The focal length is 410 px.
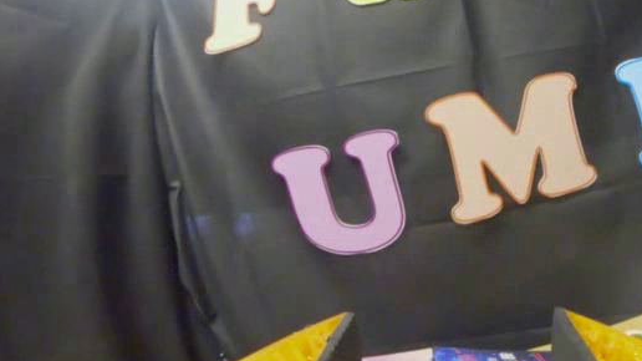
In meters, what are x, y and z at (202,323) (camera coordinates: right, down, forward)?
(-0.365, 0.445, 1.061)

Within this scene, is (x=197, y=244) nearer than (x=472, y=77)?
No

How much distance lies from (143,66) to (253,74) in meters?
0.35

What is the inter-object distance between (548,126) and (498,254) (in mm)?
353

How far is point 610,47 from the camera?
0.74 m

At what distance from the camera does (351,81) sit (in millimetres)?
934

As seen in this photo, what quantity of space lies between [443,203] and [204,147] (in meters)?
0.63

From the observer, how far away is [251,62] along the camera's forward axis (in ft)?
3.34

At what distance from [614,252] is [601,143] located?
29.5 centimetres

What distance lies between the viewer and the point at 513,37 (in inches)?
32.00

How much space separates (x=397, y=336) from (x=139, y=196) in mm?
755

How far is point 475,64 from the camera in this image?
2.767ft

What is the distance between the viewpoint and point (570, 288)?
774mm

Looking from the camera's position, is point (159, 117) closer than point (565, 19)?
No

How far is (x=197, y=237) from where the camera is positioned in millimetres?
1067

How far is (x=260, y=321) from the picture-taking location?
3.383 ft

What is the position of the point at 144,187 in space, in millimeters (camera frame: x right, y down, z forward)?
(-477, 26, 1017)

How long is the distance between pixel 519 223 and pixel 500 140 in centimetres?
21.9

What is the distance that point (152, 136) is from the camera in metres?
1.07

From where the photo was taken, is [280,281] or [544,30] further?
[280,281]

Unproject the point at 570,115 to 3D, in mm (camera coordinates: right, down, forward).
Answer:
(544, -168, 770)
